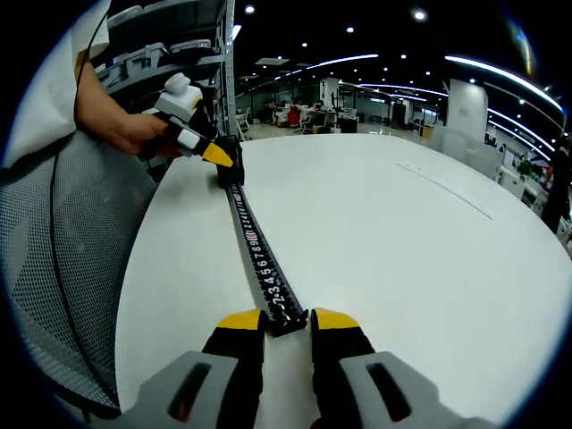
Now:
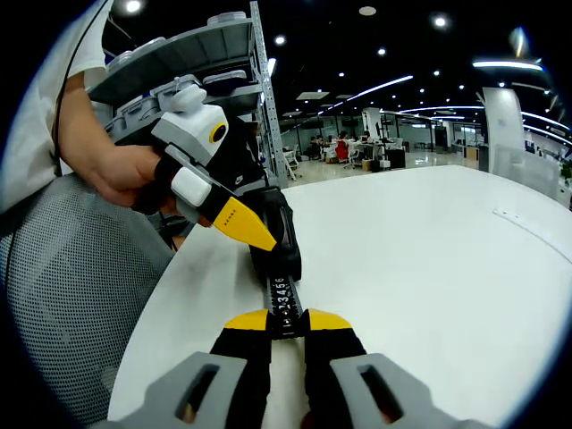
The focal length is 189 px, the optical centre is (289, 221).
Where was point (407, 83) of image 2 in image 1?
[371, 60]
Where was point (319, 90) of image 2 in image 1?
[279, 57]
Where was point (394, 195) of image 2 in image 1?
[318, 149]
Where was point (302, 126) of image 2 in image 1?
[257, 90]
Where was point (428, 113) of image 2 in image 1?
[389, 90]
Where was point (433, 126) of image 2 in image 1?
[393, 103]
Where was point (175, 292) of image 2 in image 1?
[166, 202]
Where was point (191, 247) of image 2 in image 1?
[169, 180]
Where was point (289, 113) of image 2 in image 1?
[245, 77]
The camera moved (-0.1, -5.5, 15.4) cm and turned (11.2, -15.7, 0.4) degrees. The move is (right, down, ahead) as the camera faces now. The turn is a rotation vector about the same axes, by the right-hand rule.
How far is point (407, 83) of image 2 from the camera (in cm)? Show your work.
In image 1: (371, 60)
Lens distortion: too large to triangulate
Depth by eye ≈ 339.4 cm
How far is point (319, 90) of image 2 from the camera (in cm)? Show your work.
In image 1: (279, 57)
Lens distortion: too large to triangulate
Depth by eye ≈ 445.9 cm
